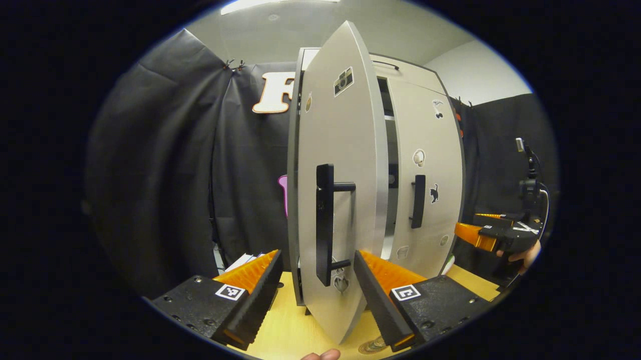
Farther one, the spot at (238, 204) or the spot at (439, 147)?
The spot at (238, 204).
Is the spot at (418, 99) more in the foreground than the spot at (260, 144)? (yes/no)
Yes.
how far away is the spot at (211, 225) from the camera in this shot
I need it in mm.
About 595 mm.
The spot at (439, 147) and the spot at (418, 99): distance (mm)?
About 175 mm.
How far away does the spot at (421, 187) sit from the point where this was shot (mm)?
About 317 mm.
